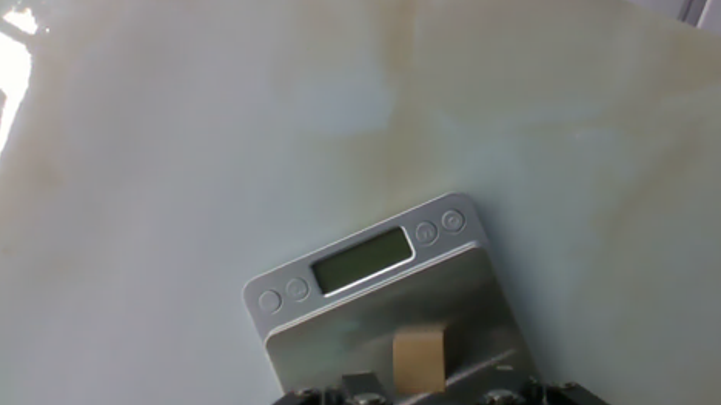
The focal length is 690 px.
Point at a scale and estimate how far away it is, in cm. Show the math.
Location: (405, 274)
Edge pixels: (273, 363), (497, 280)
Size in the image = √((497 − 273)² + (363 − 280)²) = 239 px
Actual size ≈ 9.8 cm
Depth = focal length × actual size / size in the image = 690 × 9.8 / 239 = 28.3 cm
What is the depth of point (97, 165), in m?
0.305
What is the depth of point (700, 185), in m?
0.302
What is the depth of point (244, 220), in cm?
30.4
